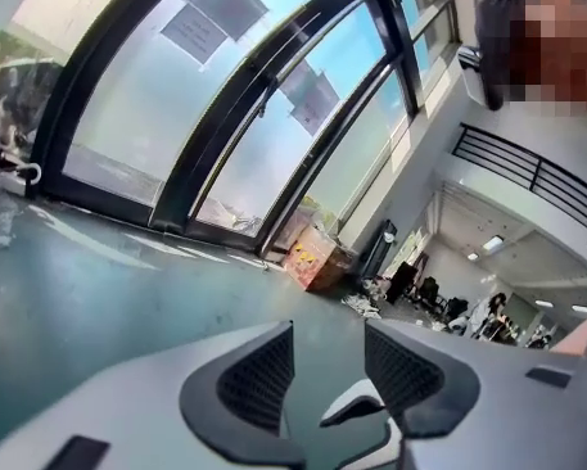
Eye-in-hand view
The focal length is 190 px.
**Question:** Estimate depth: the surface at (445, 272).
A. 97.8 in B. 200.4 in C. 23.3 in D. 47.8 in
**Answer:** B

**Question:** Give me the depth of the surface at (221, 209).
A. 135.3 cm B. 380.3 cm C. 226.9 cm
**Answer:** A

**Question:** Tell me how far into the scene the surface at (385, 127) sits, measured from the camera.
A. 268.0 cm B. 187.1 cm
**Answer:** B

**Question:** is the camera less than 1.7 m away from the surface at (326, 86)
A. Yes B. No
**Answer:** A

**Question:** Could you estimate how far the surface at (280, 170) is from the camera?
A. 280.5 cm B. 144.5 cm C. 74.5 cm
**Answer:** B

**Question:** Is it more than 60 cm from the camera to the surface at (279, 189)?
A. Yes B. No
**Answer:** A

